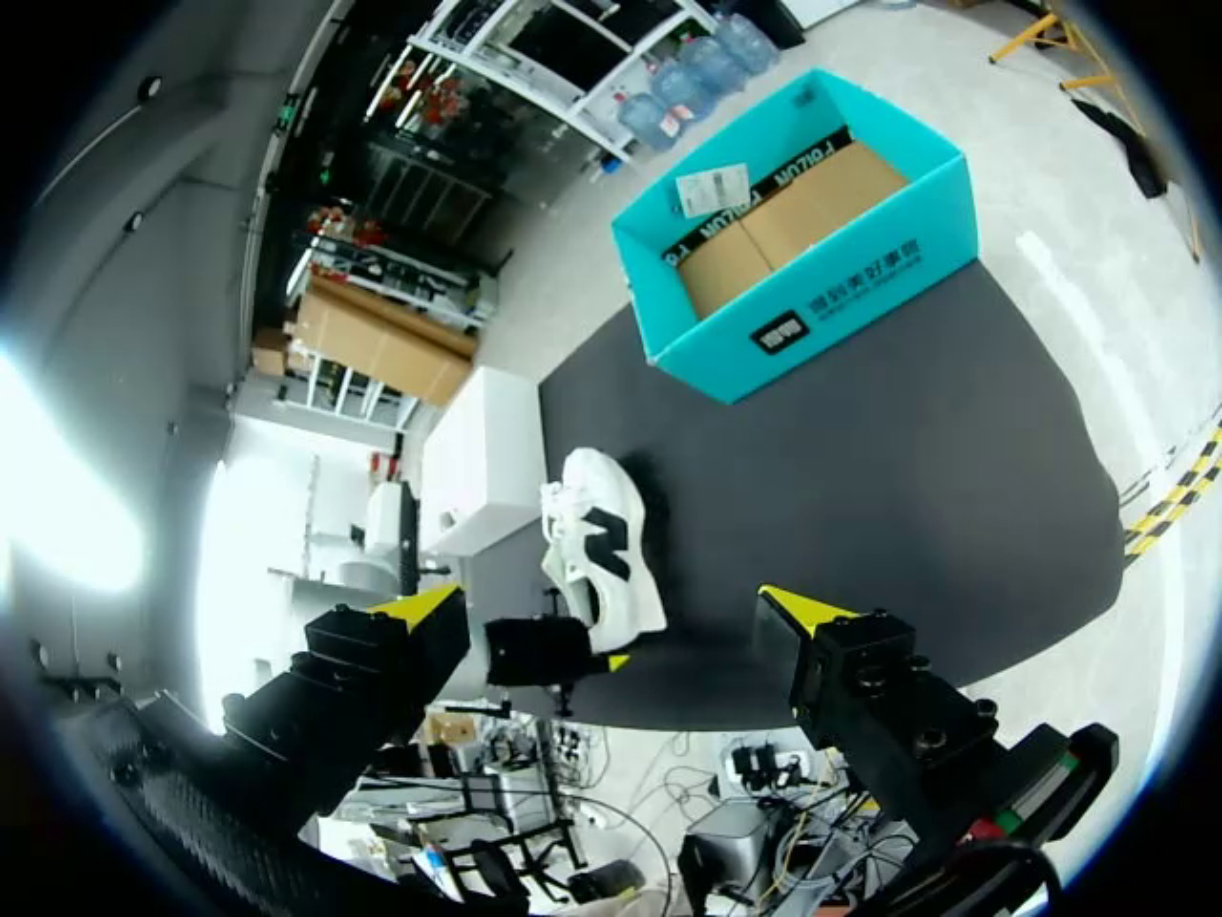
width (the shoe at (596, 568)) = 13 cm
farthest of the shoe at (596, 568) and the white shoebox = The white shoebox
